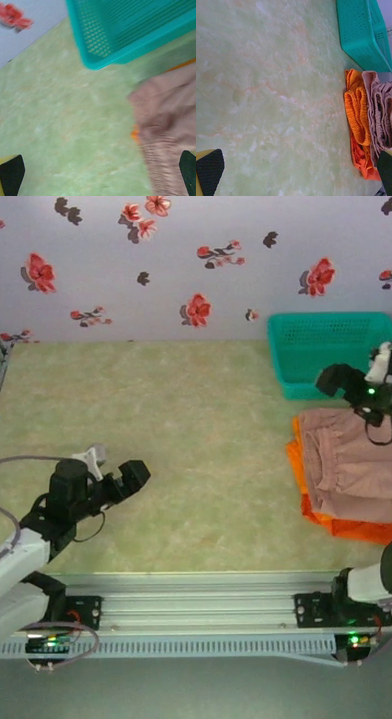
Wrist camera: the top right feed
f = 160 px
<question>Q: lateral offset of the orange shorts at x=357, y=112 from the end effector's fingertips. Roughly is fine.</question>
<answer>162 mm right.</answer>
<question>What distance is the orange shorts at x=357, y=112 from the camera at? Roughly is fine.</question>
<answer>456 mm.</answer>
